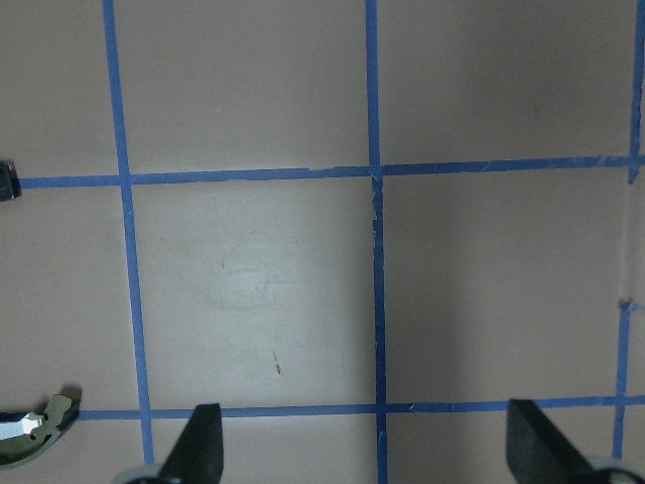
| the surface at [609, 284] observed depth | 17.9 inches |
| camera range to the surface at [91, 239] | 17.9 inches |
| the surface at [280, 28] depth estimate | 16.8 inches |
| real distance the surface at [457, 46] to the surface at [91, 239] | 15.4 inches |
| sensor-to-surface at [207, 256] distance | 18.0 inches |
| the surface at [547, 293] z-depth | 18.0 inches |
